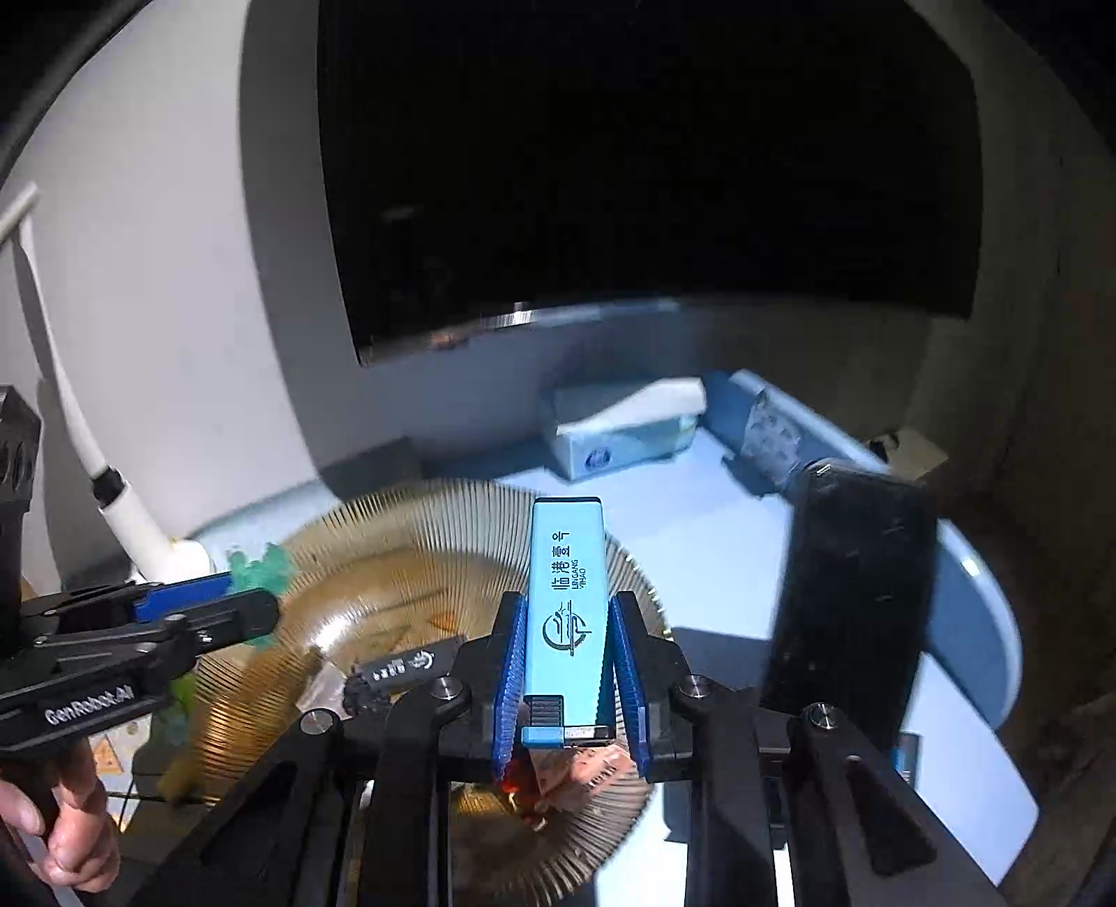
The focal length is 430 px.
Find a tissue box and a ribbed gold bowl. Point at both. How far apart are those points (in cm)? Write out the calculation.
Tissue box: pixel (598, 430), depth ≈ 37.6 cm
Ribbed gold bowl: pixel (409, 565), depth ≈ 29.7 cm
Gap in the image plane ≈ 17.9 cm
Depth gap = 37.6 - 29.7 = 7.9 cm
Distance = sqrt(gap in the image plane^2 + depth gap^2) = sqrt(17.9^2 + 7.9^2) = 19.6 cm
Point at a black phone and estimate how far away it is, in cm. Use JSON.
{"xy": [858, 574], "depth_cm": 14.4}
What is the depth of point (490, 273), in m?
0.24
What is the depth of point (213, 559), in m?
0.33
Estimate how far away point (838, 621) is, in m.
0.14
